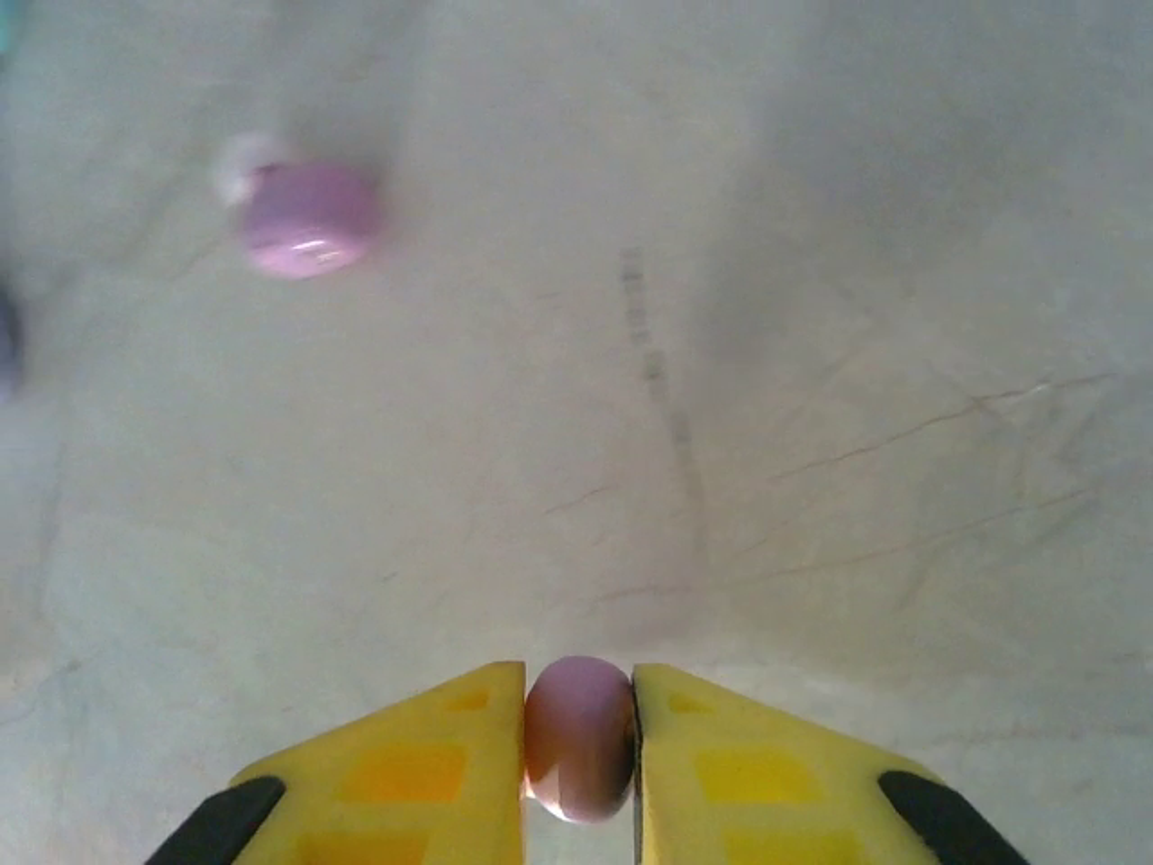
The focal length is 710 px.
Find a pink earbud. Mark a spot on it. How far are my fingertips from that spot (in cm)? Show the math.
Where the fingertips would meet: at (579, 702), depth ~ 9.3 cm
Pink earbud: at (310, 217), depth ~ 9.9 cm
Forward = object depth - fingertip depth = 9.9 - 9.3 = 0.6 cm
Right of the fingertips ~ -3.8 cm
Down from the fingertips ~ -6.6 cm
Straight-line distance = sqrt(forward**2 + right**2 + down**2) = sqrt(0.6**2 + (-3.8)**2 + (-6.6)**2) = 7.6 cm
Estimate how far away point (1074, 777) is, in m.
0.09
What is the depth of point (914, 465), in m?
0.09
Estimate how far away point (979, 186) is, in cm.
7.6
